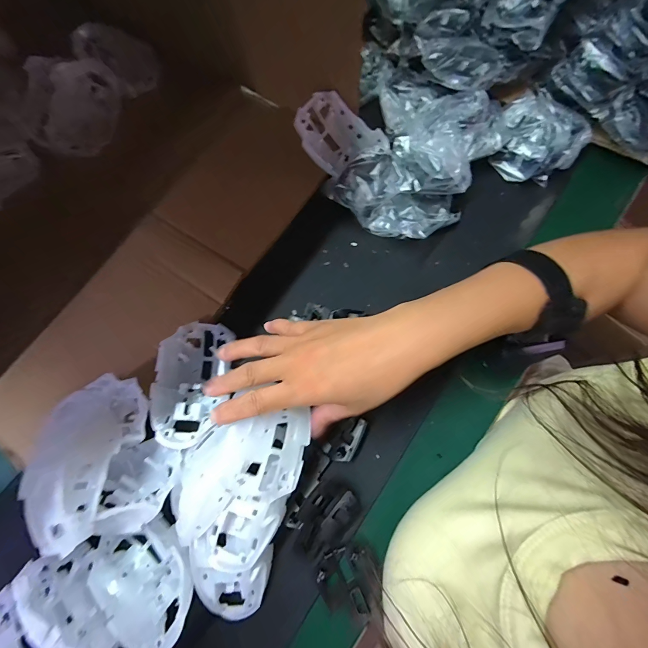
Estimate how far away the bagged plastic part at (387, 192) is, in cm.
34.0
